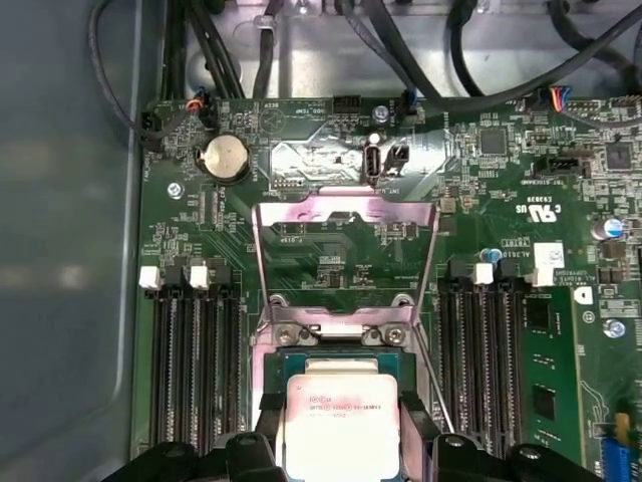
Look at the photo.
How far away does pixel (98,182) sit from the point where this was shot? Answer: About 15.3 cm
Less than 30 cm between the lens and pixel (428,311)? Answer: Yes
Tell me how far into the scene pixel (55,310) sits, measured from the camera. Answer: About 12.7 cm
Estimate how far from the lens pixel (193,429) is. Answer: About 16.8 cm
